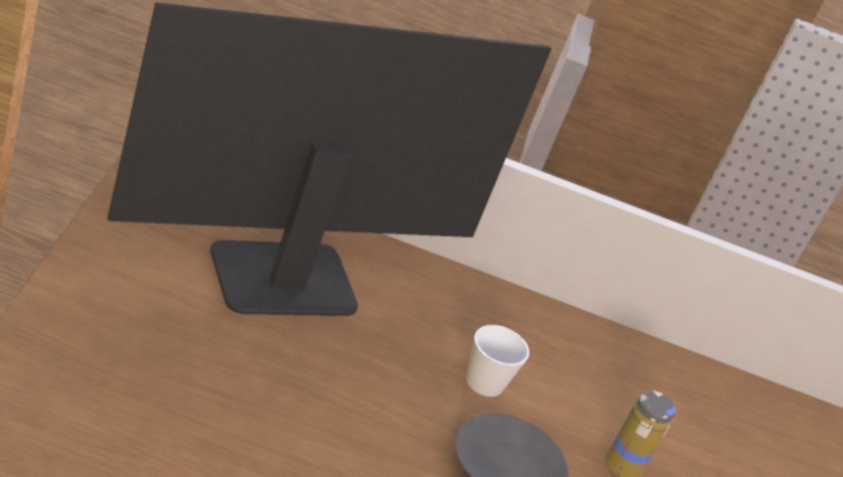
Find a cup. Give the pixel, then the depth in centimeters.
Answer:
[495, 359], 227.0 centimeters

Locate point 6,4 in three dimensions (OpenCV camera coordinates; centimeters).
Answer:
(-66.1, -37.3, 228.6)

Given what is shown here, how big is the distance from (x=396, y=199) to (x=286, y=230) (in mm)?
180

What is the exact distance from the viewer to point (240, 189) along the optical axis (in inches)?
84.62

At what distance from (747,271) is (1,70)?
4.184ft

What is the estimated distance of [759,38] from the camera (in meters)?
3.755

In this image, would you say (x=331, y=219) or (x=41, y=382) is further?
(x=331, y=219)

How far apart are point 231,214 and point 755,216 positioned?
192.2 centimetres

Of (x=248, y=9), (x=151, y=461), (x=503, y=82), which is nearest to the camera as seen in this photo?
(x=151, y=461)

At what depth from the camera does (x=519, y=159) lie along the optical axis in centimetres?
409.6

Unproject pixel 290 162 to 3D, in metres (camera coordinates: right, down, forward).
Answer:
(-0.195, -0.114, 2.145)

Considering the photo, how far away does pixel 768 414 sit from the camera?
241.7cm

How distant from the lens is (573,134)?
13.183 ft

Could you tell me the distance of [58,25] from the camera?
12.830 feet

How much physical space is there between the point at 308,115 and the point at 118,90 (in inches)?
70.27

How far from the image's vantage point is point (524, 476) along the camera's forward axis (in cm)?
211.4

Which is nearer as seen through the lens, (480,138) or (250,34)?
(250,34)

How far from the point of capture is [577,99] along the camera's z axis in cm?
395.6

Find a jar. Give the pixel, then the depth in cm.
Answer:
(640, 434), 212.4 cm
